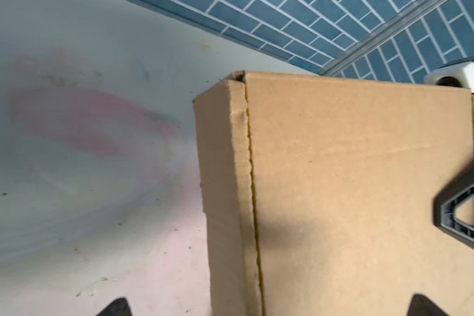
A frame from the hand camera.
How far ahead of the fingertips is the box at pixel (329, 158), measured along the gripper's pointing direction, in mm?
52 mm
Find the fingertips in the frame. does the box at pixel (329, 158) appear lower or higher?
higher
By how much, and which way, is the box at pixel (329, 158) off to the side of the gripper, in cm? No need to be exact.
3 cm to the right
